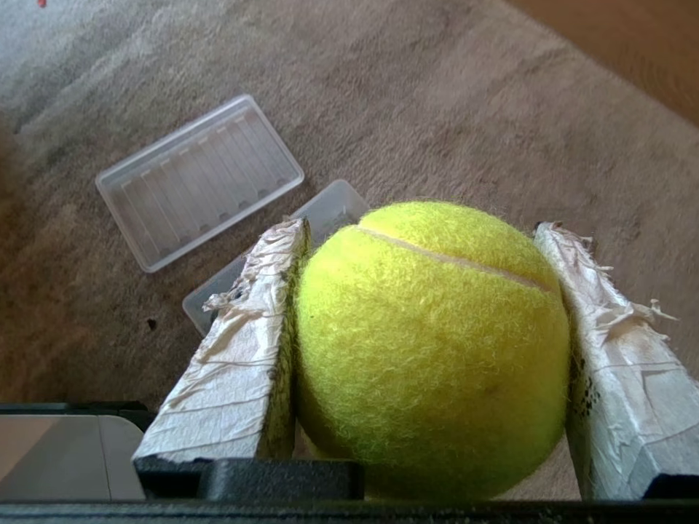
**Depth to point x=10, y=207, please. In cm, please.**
74 centimetres

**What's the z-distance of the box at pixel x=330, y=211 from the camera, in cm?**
68 centimetres

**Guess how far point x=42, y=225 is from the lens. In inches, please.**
29 inches

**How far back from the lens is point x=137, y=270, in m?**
0.70 metres

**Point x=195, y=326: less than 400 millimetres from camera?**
No

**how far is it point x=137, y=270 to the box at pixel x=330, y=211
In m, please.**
0.29 metres

